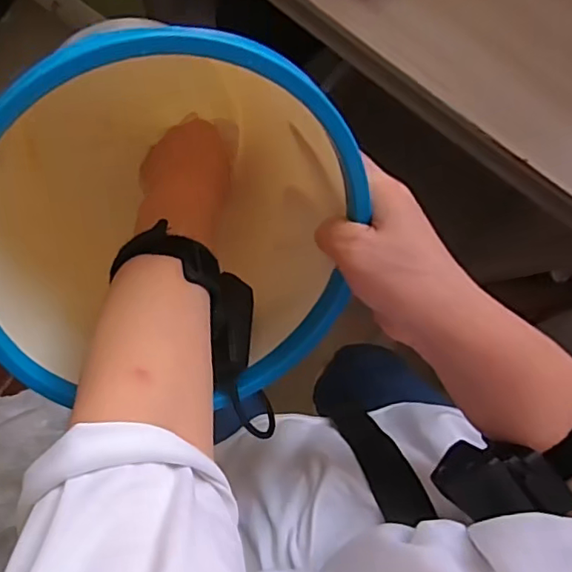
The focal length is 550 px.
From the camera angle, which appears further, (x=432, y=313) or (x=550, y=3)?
(x=550, y=3)

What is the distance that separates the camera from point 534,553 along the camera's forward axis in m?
0.23

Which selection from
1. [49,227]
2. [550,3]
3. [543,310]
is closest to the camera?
[49,227]

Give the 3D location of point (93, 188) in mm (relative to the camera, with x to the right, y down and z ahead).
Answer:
(-190, -93, 519)

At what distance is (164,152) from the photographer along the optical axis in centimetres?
43.3

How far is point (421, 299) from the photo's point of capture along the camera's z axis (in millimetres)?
291

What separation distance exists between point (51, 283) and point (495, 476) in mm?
412

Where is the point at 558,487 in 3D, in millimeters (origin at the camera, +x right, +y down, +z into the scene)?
(129, 101, 294)

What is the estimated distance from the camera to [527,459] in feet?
0.98

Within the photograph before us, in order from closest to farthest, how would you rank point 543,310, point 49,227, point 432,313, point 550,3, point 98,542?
point 98,542, point 432,313, point 49,227, point 550,3, point 543,310

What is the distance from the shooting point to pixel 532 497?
291mm

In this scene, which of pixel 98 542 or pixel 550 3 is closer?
pixel 98 542

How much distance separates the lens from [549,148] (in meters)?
0.64

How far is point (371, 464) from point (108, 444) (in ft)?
0.76

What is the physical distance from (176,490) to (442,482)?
0.513 ft

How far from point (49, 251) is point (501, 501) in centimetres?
42.3

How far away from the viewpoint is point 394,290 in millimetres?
293

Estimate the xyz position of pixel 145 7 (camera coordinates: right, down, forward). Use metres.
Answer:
(-0.252, -0.478, 0.969)

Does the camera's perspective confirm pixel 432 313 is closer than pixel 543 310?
Yes

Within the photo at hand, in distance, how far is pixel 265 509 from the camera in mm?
360

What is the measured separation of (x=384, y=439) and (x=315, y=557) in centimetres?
13.0

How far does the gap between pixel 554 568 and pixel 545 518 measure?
1.85 inches

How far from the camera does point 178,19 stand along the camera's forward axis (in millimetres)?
996
